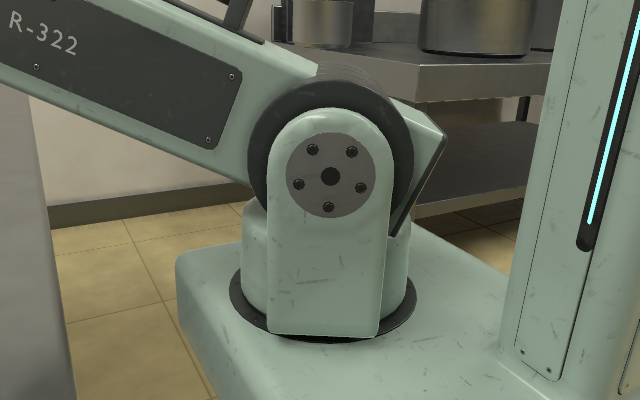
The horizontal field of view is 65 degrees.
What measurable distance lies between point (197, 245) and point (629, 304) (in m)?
2.326

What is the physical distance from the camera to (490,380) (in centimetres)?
33.1

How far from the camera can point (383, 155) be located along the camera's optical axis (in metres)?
0.302

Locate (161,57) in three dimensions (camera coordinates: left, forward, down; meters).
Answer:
(0.104, 0.326, -0.093)

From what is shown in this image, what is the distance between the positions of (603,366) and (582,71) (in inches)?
6.62

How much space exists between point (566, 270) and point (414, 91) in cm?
148.7

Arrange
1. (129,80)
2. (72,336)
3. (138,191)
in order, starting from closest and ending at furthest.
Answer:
1. (129,80)
2. (72,336)
3. (138,191)

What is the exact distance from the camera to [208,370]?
1.395 feet

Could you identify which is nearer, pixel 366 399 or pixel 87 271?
pixel 366 399

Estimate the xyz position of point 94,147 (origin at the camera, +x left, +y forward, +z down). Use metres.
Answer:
(1.158, 2.561, -0.270)

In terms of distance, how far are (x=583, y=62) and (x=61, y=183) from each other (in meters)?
2.699

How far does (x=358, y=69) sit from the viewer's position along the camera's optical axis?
0.409 m

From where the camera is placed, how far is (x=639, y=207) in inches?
10.06

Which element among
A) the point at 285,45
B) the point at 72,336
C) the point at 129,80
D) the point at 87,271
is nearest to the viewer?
the point at 129,80

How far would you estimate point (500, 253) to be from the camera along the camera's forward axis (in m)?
2.521

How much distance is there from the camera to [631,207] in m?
0.258

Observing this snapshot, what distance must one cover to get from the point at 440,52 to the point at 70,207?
6.470 feet

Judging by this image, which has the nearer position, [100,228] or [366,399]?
[366,399]

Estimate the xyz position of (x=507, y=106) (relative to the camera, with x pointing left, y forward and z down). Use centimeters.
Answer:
(-150.9, 401.3, -75.3)

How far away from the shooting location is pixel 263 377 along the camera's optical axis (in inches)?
12.92

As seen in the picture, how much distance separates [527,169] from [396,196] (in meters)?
2.382

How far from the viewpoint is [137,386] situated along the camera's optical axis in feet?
5.022

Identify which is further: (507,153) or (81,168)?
(507,153)
